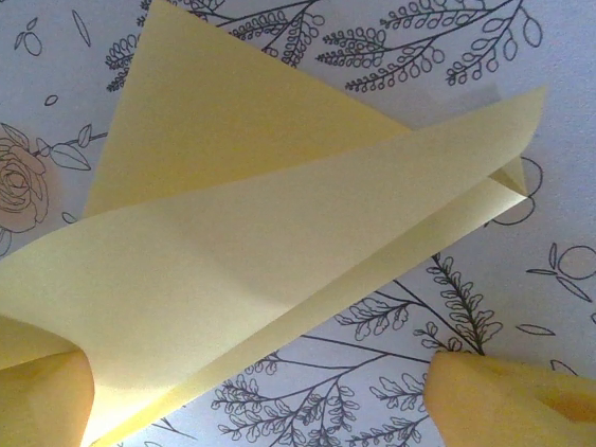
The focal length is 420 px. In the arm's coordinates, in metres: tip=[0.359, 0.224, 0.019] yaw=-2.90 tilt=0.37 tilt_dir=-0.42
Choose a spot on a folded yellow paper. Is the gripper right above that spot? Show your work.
Folded yellow paper: pixel (237, 247)
Where the gripper would land: (272, 357)
Error right in the picture ≈ -0.005 m
Error up in the picture ≈ 0.028 m
Picture right, in the arm's axes = (cos(yaw), sin(yaw)) = (cos(-2.90), sin(-2.90)) = (-0.971, -0.239)
Picture up, in the arm's axes = (-sin(yaw), cos(yaw)) = (0.239, -0.971)
Move = error right × picture right + error up × picture up = -0.005 × (-0.971, -0.239) + 0.028 × (0.239, -0.971) = (0.012, -0.026) m
New position = tip + move = (0.359, 0.224) + (0.012, -0.026) = (0.371, 0.198) m
Distance to move = √(0.012² + (-0.026)²) = 0.029 m
Lined up (within 0.02 m)? 0.029 ≥ 0.02, so no
